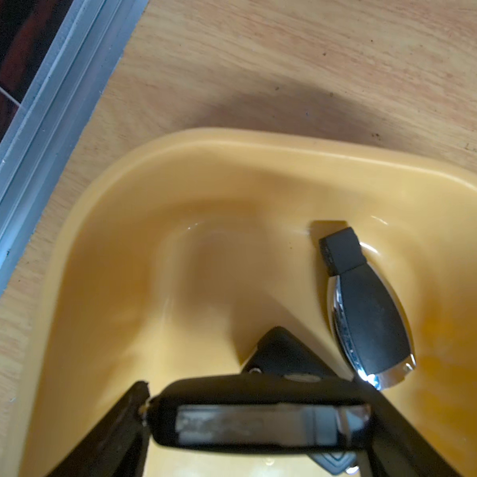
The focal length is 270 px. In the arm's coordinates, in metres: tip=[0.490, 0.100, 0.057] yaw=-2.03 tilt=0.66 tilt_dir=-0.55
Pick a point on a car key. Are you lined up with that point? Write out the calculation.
Car key: pixel (251, 425)
Spot straight below the gripper: (246, 392)
Gap right in the picture: about -0.001 m
Gap up in the picture: about 0.003 m
Picture right, in the arm's axes = (cos(yaw), sin(yaw)) = (cos(-2.03), sin(-2.03)) = (-0.443, -0.896)
Picture up, in the arm's axes = (-sin(yaw), cos(yaw)) = (0.896, -0.443)
Move = gap right * picture right + gap up * picture up = -0.001 * (-0.443, -0.896) + 0.003 * (0.896, -0.443) = (0.003, 0.000) m
New position = tip + move = (0.490, 0.100) + (0.003, 0.000) = (0.493, 0.100) m
Distance to move = sqrt(0.003^2 + 0.000^2) = 0.003 m
Lined up (within 0.02 m)? 0.003 < 0.02, so yes
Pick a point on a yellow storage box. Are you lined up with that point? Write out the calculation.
Yellow storage box: pixel (268, 140)
Spot straight below the gripper: (246, 392)
Gap right in the picture: about 0.008 m
Gap up in the picture: about 0.084 m
Picture right, in the arm's axes = (cos(yaw), sin(yaw)) = (cos(-2.03), sin(-2.03)) = (-0.443, -0.896)
Picture up, in the arm's axes = (-sin(yaw), cos(yaw)) = (0.896, -0.443)
Move = gap right * picture right + gap up * picture up = 0.008 * (-0.443, -0.896) + 0.084 * (0.896, -0.443) = (0.072, -0.044) m
New position = tip + move = (0.490, 0.100) + (0.072, -0.044) = (0.562, 0.056) m
Distance to move = sqrt(0.072^2 + (-0.044)^2) = 0.084 m
Lined up (within 0.02 m)? 0.084 >= 0.02, so no
